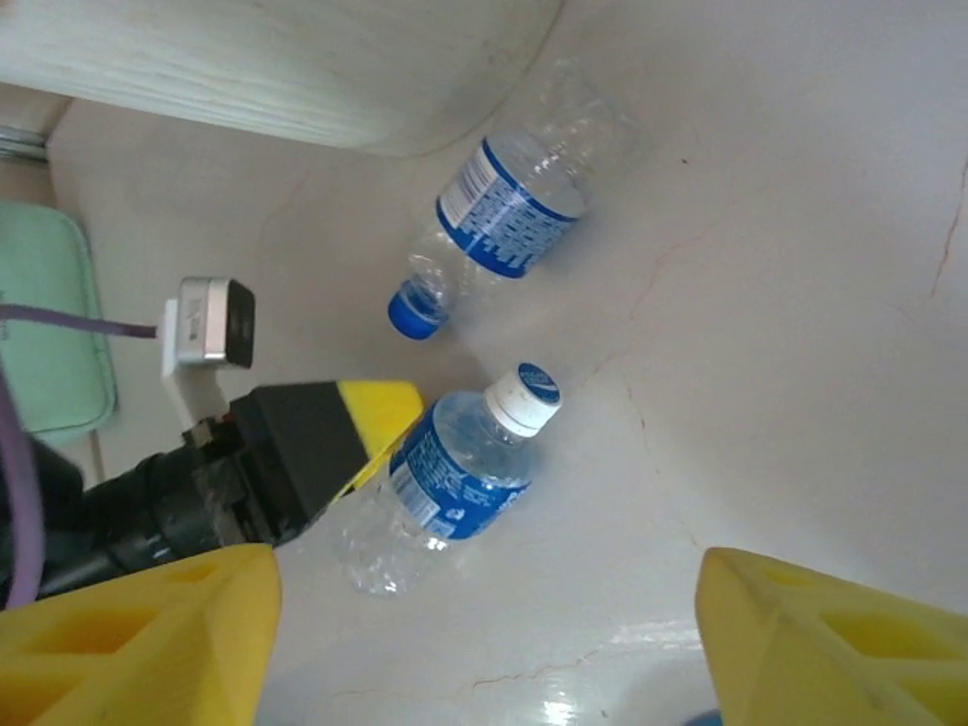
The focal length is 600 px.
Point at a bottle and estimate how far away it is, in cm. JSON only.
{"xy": [533, 177], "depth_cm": 25.1}
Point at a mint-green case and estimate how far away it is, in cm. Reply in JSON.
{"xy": [58, 366], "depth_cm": 61.0}
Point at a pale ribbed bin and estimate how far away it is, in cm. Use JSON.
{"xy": [384, 76], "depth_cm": 25.9}
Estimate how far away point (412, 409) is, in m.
0.27
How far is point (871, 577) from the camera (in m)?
0.23
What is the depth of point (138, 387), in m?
0.61
